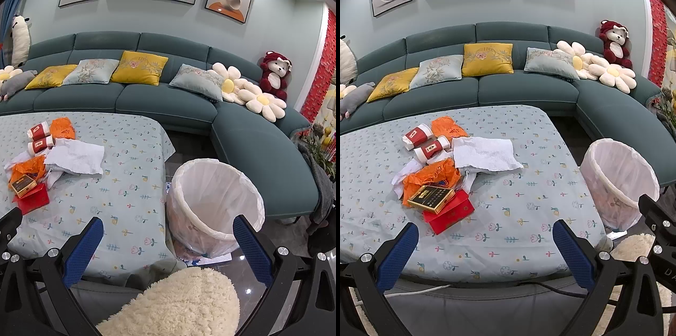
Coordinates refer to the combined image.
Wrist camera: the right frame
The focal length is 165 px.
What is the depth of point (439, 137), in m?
0.462
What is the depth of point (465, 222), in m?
0.302
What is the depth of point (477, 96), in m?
0.969
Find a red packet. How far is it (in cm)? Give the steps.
Location: (451, 214)
Edges: (429, 224), (469, 200)
Span in the image = sqrt((469 - 429)**2 + (224 - 200)**2) = 47 px
Physical span ~ 8.6 cm
Distance = focal length * physical span / span in the image = 165 * 8.6 / 47 = 30.2 cm
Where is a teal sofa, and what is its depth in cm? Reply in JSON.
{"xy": [484, 88], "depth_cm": 97.1}
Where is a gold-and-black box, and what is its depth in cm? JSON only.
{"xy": [431, 198], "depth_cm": 29.3}
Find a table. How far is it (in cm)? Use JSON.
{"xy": [510, 209], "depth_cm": 31.4}
